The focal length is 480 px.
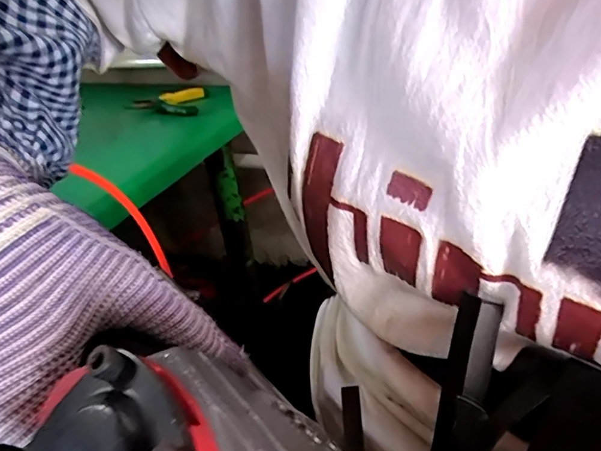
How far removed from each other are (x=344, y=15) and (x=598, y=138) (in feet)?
0.34

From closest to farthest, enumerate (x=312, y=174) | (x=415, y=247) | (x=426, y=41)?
(x=426, y=41), (x=415, y=247), (x=312, y=174)

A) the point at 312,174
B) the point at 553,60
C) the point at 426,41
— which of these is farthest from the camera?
the point at 312,174

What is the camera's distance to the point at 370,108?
19.2 cm

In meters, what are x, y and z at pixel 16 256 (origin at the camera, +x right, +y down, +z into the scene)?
(-0.090, 0.010, 0.149)

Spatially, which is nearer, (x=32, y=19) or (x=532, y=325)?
(x=532, y=325)

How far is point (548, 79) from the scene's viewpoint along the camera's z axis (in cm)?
14.4

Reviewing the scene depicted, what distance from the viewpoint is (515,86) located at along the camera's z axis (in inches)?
6.02

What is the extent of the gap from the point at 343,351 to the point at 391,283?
10.7 cm

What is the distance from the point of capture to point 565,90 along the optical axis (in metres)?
0.14

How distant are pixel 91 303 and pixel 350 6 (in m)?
0.15

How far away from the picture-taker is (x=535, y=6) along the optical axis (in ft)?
0.50

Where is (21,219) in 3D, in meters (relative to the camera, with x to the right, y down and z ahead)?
(-0.091, -0.001, 0.155)

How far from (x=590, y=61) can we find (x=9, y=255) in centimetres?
17.8

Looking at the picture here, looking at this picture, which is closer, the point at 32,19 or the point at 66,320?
the point at 66,320

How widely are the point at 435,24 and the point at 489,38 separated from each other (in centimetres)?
1.9

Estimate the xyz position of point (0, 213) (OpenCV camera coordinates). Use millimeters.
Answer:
(-96, -4, 153)

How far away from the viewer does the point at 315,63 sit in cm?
20.4

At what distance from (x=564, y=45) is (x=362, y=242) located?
103 mm

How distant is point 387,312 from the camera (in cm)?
23.7

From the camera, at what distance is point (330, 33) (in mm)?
199

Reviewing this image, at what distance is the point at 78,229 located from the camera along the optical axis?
16.4 cm

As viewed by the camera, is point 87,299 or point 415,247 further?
point 415,247
